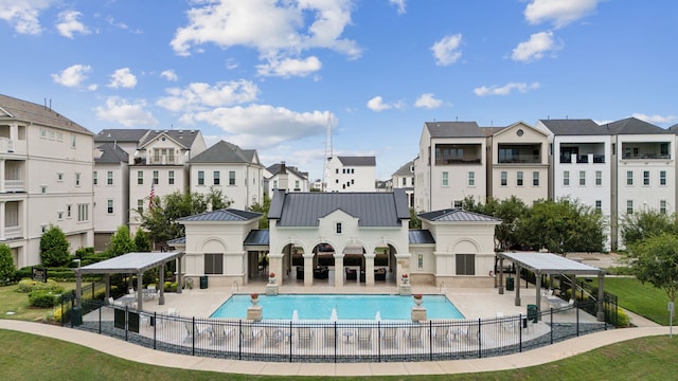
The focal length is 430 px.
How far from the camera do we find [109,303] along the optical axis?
24281 mm

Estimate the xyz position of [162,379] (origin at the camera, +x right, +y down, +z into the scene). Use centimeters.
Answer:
(-622, 667, 1513)

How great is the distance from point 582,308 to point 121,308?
23.7 meters

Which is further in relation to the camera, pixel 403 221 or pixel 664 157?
pixel 664 157

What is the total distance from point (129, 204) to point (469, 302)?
41691mm

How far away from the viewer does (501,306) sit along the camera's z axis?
24.9 meters

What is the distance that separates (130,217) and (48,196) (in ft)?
44.3

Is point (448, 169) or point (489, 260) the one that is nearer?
point (489, 260)

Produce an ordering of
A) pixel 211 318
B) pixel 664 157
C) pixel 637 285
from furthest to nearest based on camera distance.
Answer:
1. pixel 664 157
2. pixel 637 285
3. pixel 211 318

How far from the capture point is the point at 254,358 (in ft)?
55.0

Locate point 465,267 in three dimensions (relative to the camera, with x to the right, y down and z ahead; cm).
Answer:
(895, 543, 3034)

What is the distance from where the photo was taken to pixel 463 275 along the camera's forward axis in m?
30.3

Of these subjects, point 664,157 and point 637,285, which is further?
point 664,157

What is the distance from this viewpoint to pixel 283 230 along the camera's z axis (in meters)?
30.7

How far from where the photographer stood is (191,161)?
5062 cm

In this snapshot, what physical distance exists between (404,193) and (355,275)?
726 centimetres

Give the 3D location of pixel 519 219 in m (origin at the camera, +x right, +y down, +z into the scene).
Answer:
(15.21, 2.45, 36.12)

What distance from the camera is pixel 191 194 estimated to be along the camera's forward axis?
43.3 meters

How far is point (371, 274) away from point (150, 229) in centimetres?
2068

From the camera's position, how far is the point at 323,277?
108 feet

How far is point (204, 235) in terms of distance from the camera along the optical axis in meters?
30.5

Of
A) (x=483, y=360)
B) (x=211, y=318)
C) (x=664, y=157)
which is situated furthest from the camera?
(x=664, y=157)

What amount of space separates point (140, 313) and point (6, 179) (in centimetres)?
2540
